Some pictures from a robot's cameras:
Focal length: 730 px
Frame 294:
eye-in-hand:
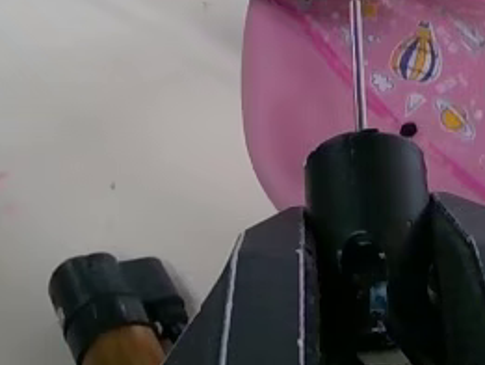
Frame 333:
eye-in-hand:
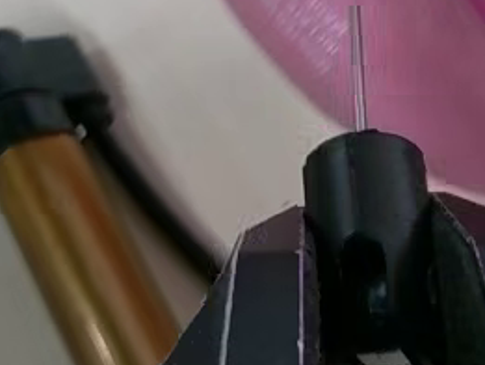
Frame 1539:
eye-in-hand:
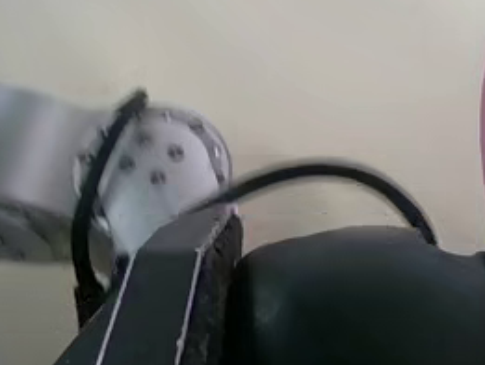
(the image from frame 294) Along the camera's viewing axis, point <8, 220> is 13.1 inches out.
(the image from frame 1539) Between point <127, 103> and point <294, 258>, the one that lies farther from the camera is point <127, 103>.
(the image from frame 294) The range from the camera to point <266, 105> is 10.9 inches.
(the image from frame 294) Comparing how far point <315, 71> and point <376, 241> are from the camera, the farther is point <315, 71>.
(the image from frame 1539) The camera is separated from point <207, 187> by 10.7 inches.
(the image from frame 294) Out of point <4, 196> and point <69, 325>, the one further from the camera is point <4, 196>.
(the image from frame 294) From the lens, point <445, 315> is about 3.3 inches away.
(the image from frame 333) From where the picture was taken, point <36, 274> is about 8.0 inches away.
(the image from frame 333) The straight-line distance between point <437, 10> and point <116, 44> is 4.9 inches.
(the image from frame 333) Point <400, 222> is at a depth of 3.6 inches.
